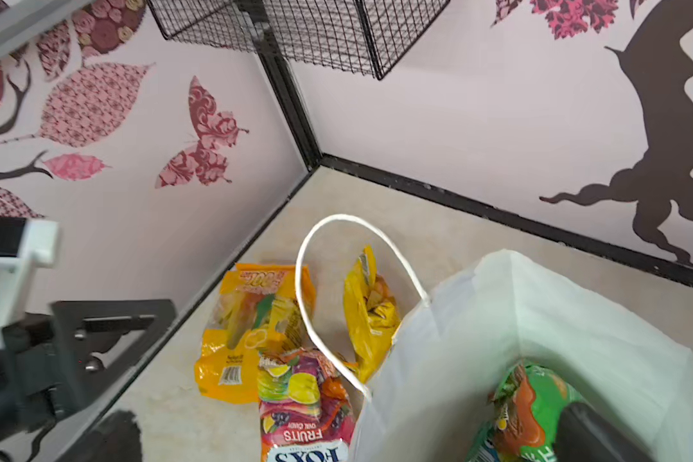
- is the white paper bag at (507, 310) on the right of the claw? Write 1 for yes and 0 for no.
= 1
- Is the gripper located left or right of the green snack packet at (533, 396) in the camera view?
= left
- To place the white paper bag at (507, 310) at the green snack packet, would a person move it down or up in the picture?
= down
